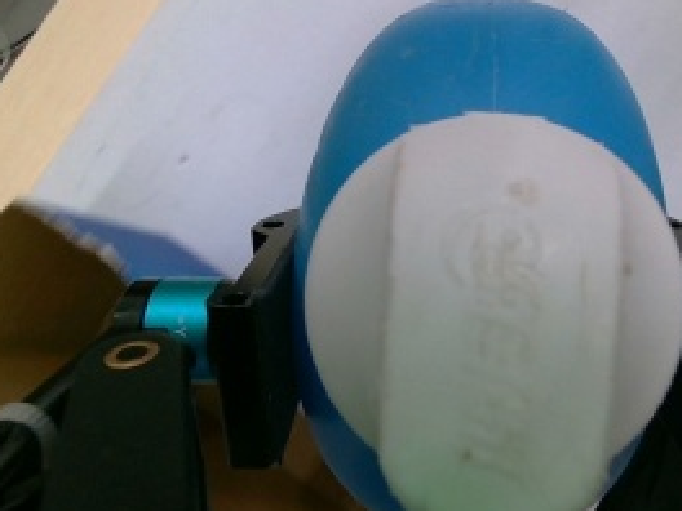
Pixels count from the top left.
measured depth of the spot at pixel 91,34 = 504 mm.
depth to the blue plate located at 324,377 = Can't see any blue plate.
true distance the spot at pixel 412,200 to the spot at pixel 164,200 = 434 mm.
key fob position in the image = Key fob not found.
